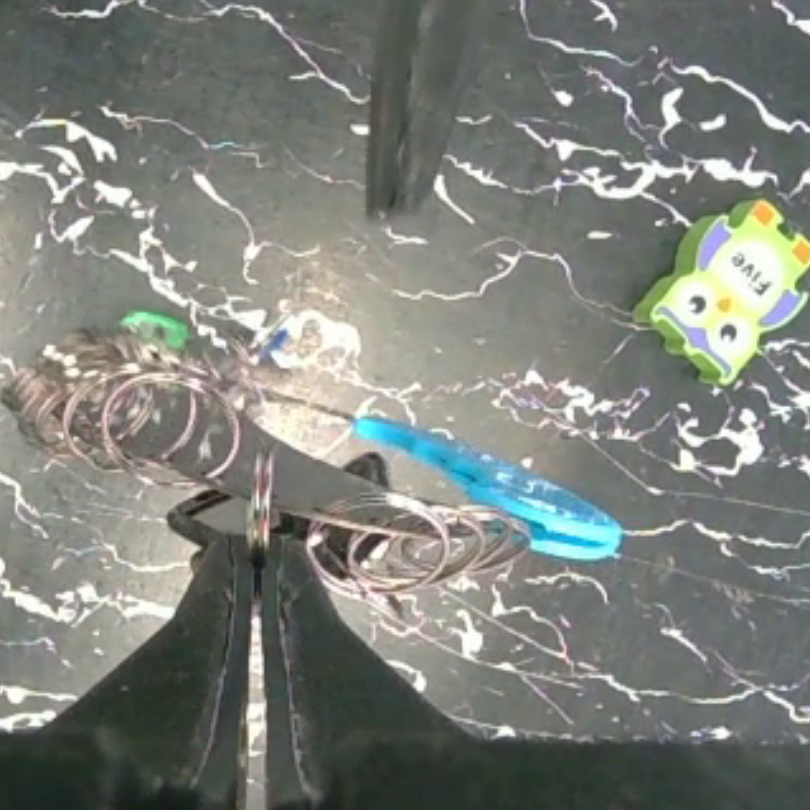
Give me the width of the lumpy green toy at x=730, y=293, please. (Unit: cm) Approximately 6.8 centimeters.
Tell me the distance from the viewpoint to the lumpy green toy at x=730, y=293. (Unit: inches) That's 16.5 inches.
